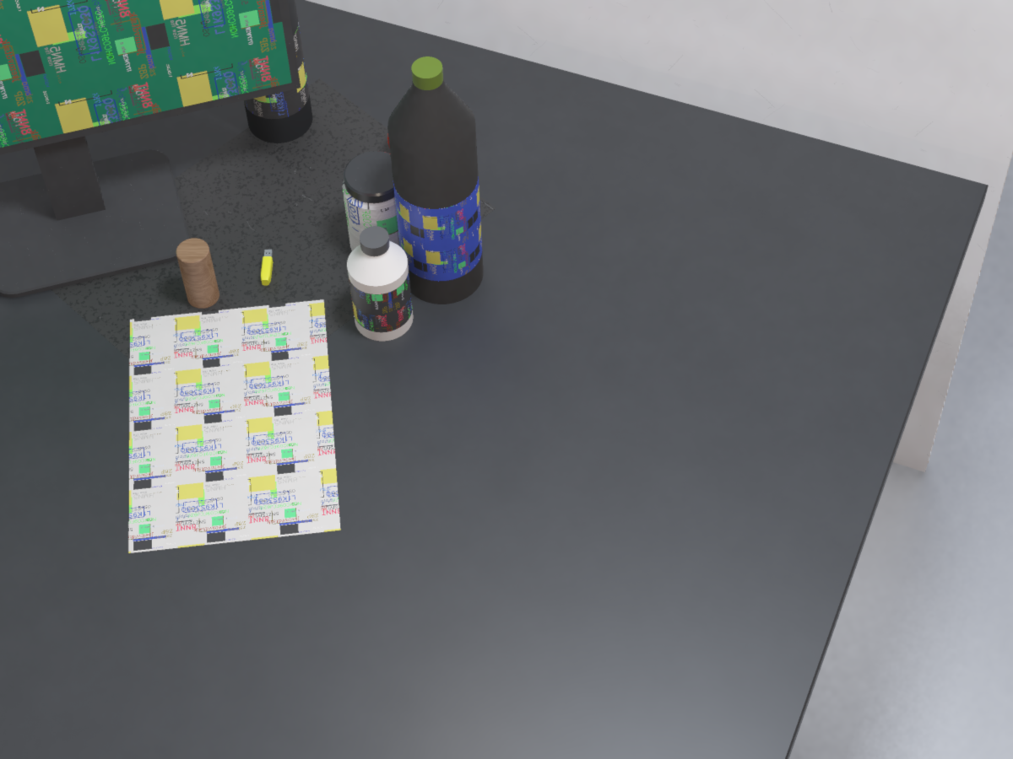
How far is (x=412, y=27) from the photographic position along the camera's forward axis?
98.94 inches

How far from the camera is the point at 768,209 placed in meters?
2.140

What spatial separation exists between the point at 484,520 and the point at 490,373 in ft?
0.602

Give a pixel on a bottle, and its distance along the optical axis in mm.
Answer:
[380,286], 1968 mm

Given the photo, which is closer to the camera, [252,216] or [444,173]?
[444,173]

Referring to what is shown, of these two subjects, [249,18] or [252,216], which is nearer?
[249,18]

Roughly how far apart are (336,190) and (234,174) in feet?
0.400

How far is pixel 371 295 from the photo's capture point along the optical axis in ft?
6.498

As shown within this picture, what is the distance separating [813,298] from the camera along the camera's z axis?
2.063 metres

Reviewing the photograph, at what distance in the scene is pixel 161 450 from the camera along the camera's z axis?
77.32 inches

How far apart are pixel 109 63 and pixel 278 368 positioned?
361 millimetres

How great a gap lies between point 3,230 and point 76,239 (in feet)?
0.277

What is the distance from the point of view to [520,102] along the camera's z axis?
224.9 cm

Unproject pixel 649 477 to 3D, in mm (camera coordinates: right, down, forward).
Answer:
(144, 99, 1930)

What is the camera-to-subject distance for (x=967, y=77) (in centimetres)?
221.0

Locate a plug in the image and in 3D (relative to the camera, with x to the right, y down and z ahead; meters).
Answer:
[267,267], at (-0.262, -0.122, 2.090)

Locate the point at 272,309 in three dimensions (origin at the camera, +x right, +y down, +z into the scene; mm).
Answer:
(-254, -76, 2072)

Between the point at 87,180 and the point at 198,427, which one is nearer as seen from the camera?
the point at 198,427

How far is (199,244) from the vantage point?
202.6cm
